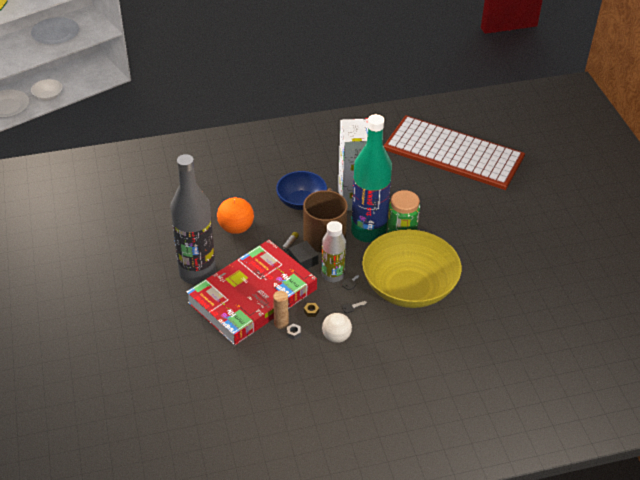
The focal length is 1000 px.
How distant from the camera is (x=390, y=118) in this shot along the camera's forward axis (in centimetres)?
241.1

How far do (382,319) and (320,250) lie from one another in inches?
8.60

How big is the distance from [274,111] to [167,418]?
2.03m

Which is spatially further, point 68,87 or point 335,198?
point 68,87

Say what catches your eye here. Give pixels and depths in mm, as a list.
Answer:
- bowl (298,188): 2222 mm
- keyboard (455,152): 2300 mm

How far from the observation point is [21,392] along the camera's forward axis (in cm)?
183.6

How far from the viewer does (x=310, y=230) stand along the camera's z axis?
206.3 cm

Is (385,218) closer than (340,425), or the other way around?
(340,425)

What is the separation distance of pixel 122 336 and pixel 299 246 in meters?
0.40

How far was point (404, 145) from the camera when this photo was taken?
2315 millimetres

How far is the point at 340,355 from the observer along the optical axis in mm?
1905

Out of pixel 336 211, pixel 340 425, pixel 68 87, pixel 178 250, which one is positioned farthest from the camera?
pixel 68 87

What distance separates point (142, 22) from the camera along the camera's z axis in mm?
4056

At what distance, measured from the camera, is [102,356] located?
1896 millimetres

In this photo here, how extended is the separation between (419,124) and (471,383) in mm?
746

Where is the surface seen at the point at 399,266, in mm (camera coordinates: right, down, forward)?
(164, 55, 2060)

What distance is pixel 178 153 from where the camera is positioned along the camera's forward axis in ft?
7.58

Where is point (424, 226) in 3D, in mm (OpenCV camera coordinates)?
(225, -29, 2153)
